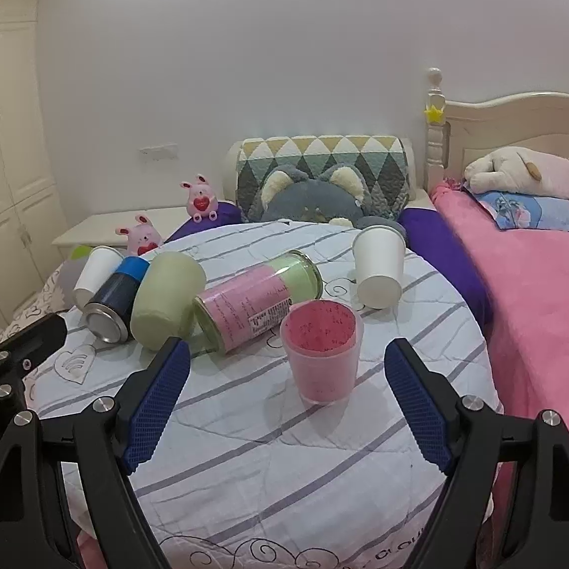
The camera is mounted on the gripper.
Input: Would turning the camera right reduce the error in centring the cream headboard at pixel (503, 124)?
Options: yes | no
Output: yes
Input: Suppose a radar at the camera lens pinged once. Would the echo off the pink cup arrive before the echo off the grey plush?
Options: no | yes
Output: yes
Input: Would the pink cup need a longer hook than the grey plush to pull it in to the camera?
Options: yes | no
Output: no
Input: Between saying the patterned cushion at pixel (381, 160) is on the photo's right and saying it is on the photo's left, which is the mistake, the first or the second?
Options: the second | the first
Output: the second
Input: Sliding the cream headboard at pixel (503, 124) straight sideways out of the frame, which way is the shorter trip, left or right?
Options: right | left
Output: right
